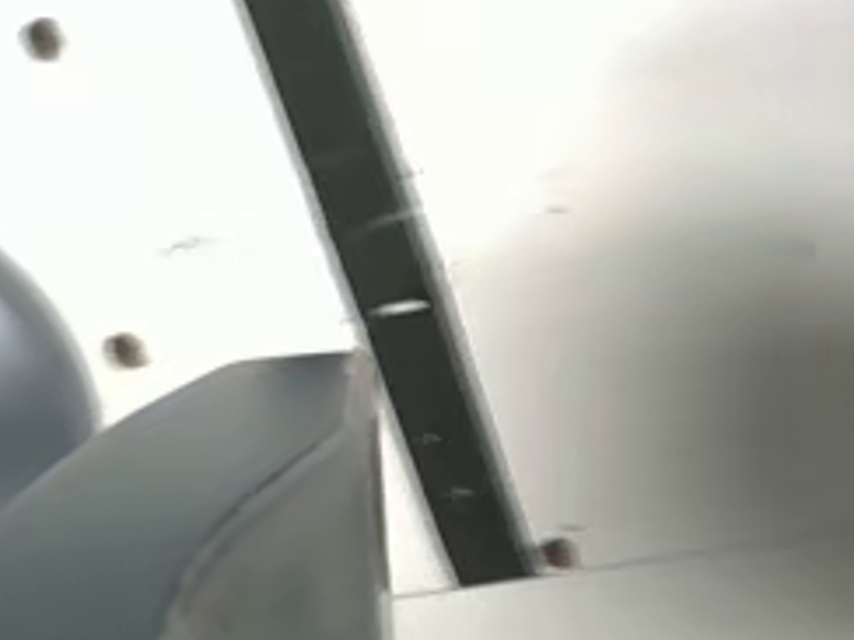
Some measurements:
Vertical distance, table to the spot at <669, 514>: 0.0 cm
